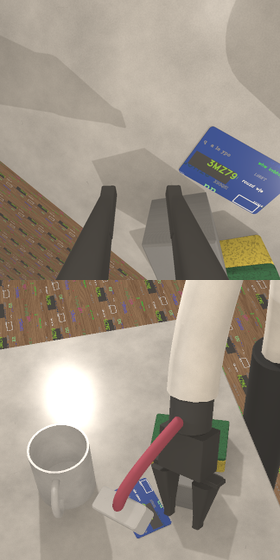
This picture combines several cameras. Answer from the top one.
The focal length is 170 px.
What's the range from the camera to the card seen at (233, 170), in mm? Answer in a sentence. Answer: From where the picture was taken, the card seen at (233, 170) is about 158mm away.
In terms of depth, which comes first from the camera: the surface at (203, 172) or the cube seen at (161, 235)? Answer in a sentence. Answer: Comparing the surface at (203, 172) and the cube seen at (161, 235), the smaller distance from the camera belongs to the cube seen at (161, 235).
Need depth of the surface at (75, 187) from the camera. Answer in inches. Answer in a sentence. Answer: The camera is separated from the surface at (75, 187) by 8.2in.
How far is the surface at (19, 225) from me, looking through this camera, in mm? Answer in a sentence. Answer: The surface at (19, 225) sits 1329mm from the camera.
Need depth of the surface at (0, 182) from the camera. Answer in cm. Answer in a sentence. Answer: The depth of the surface at (0, 182) is 119.5cm.
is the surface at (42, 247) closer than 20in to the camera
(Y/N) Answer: N
